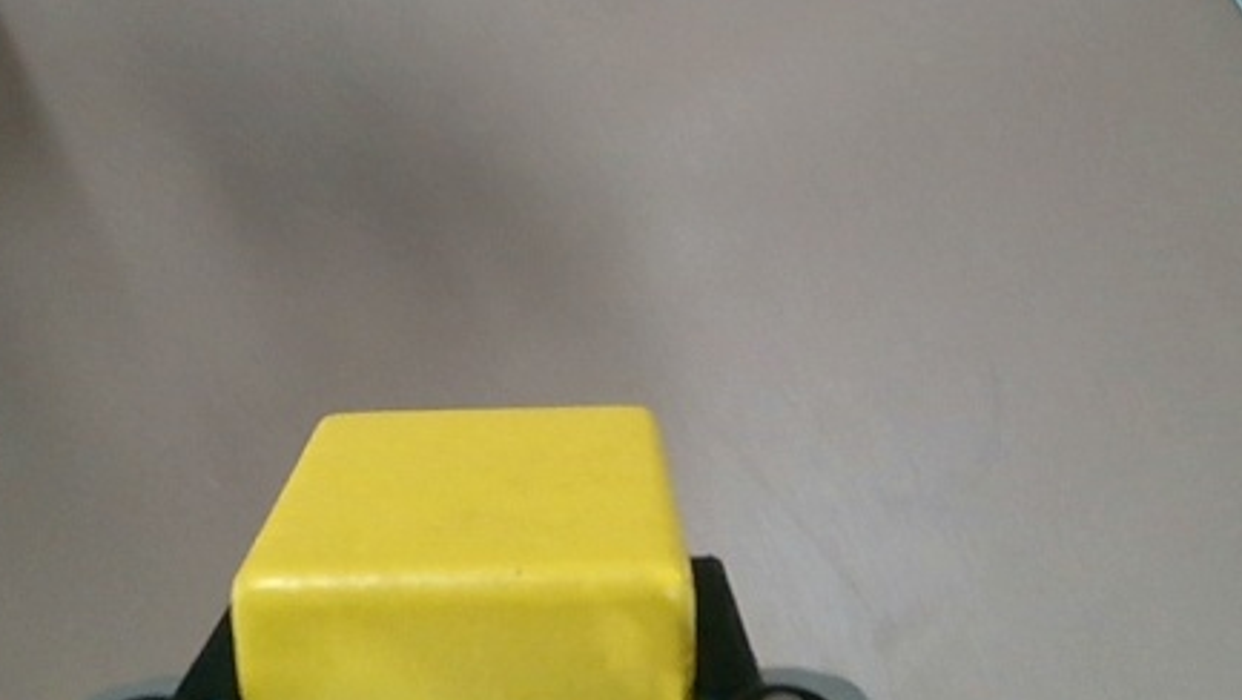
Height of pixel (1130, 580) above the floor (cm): 0.0
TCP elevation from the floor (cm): 20.2
